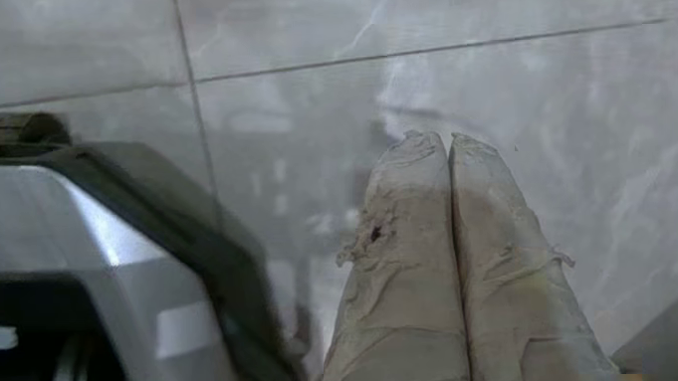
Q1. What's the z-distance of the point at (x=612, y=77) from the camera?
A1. Roughly 70.4 cm.

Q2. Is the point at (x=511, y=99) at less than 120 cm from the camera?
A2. Yes.

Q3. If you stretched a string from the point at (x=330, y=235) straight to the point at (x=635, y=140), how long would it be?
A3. Roughly 37.5 cm.

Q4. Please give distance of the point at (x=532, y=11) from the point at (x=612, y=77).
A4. Roughly 12.0 cm.

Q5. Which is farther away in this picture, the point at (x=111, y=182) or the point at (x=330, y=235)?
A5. The point at (x=330, y=235).

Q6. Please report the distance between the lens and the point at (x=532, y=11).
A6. Roughly 68.9 cm.

